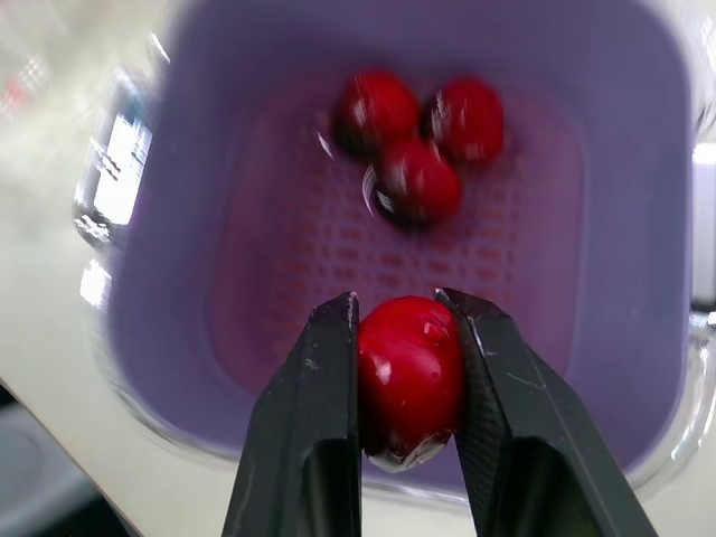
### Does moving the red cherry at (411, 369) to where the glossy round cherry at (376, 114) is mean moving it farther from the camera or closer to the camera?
farther

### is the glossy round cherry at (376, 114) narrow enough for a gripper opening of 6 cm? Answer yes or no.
yes

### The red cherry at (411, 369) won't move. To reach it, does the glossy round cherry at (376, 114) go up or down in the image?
down

